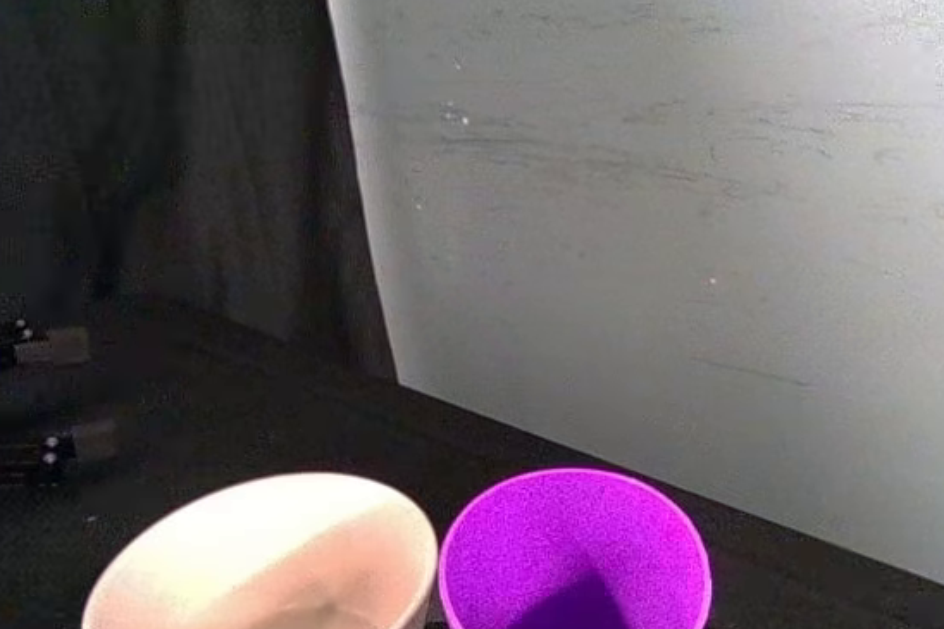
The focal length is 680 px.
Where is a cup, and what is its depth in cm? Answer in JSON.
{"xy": [229, 624], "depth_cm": 31.9}
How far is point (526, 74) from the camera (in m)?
0.750
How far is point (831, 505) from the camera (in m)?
0.711
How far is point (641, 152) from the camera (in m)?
0.701
